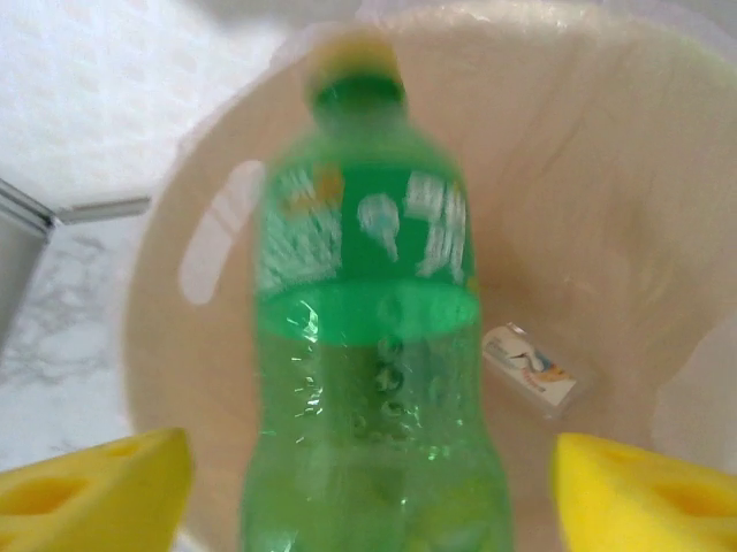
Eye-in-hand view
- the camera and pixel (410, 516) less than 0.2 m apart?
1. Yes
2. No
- 1
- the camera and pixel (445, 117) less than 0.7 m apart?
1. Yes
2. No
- 1
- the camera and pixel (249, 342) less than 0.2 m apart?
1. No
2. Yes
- 1
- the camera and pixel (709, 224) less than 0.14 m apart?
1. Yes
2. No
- 2
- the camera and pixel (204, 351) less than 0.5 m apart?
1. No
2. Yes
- 2
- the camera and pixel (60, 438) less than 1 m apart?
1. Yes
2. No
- 1
